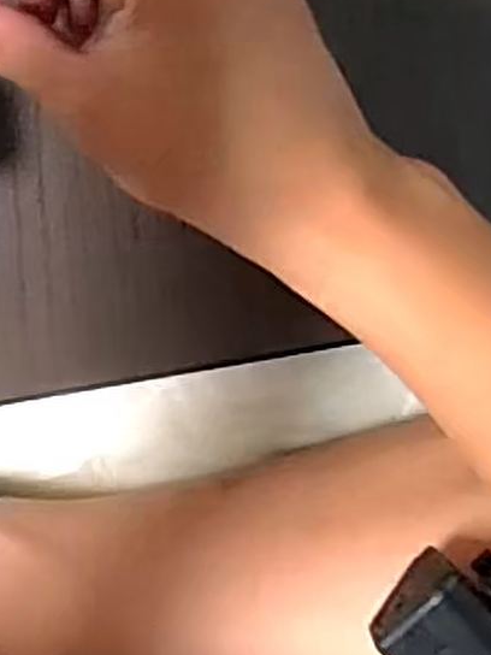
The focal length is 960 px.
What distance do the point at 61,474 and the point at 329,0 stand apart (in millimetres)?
200

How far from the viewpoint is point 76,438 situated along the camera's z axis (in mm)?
361

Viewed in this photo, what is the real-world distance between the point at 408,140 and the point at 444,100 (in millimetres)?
21

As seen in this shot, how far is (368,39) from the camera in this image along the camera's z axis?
356mm

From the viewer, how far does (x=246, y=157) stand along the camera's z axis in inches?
9.15

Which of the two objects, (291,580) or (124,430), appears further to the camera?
(124,430)

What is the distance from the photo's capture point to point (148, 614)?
31.7 centimetres

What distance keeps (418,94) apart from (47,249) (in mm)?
153

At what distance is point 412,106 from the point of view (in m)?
0.365

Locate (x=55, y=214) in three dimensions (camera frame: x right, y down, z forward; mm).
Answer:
(-65, -39, 326)

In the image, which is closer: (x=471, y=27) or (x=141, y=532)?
(x=141, y=532)

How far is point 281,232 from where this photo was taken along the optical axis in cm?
24.5

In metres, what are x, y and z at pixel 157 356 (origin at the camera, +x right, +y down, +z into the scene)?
(-0.031, 0.010, 0.337)

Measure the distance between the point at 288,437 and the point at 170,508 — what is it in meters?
0.057

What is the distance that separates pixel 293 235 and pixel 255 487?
0.121m

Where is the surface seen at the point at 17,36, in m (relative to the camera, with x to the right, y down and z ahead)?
(-0.061, -0.077, 0.246)

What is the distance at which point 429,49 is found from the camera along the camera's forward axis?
1.192 ft

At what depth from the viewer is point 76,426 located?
1.187ft

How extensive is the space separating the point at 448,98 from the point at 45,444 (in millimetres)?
201

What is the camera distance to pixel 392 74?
14.21 inches
